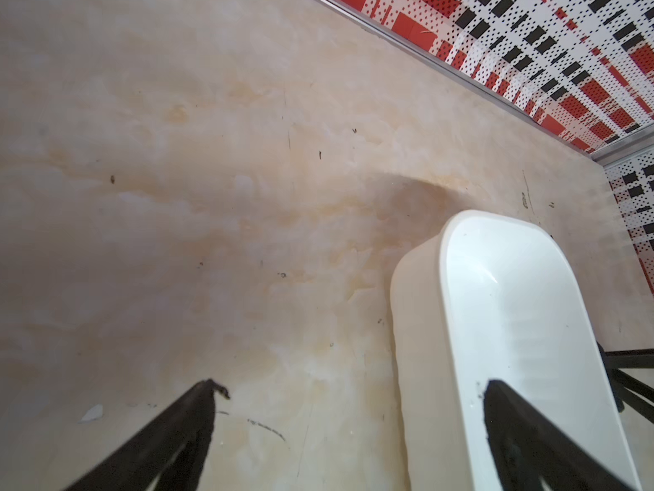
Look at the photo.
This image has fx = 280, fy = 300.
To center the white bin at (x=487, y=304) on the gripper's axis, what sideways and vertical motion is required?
Move 13.5 cm to the right and 8.5 cm down.
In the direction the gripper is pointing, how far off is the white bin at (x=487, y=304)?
14.7 cm more.
